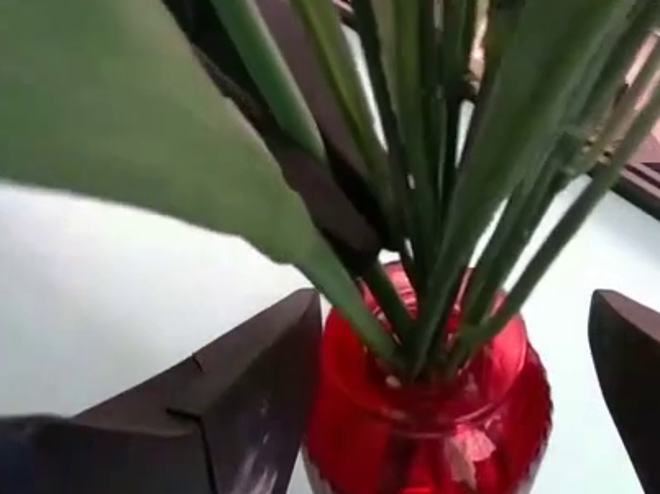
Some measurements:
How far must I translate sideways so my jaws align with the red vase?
Left: 0.8 cm

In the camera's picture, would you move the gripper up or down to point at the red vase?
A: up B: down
B

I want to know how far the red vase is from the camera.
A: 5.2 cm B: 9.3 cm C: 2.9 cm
B

